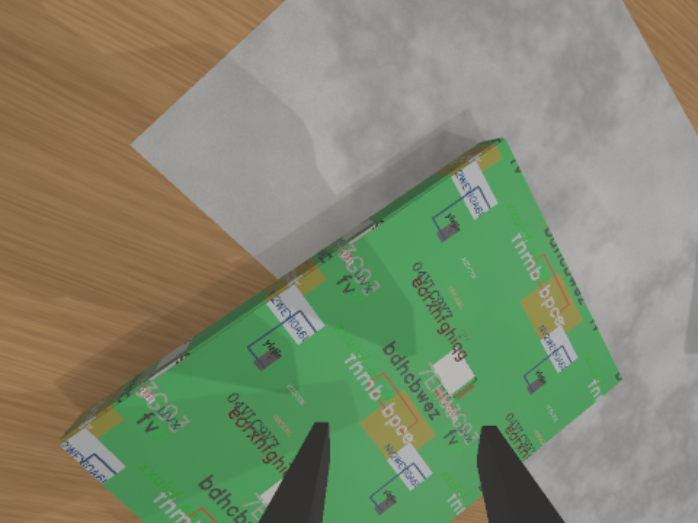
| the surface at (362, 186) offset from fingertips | Left 1.7 cm, up 7.7 cm, forward 6.9 cm |
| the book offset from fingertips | Left 1.3 cm, up 0.9 cm, forward 3.2 cm |
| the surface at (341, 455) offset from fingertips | Left 2.6 cm, down 2.9 cm, forward 2.0 cm |
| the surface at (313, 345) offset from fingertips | Left 3.6 cm, up 2.1 cm, forward 2.9 cm |
